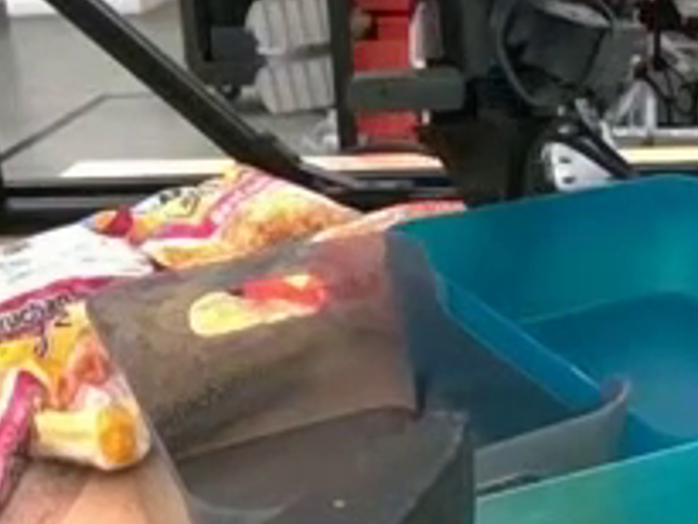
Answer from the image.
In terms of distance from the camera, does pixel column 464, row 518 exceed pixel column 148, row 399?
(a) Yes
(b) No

(b)

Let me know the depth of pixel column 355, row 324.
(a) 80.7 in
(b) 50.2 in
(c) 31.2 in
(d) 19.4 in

(d)

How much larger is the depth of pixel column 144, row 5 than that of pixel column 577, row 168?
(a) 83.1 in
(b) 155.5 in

(b)

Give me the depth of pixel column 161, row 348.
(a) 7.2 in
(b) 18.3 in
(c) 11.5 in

(b)

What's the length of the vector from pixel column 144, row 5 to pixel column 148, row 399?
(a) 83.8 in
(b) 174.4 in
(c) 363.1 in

(b)

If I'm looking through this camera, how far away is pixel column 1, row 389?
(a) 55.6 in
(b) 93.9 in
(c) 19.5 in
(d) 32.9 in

(c)

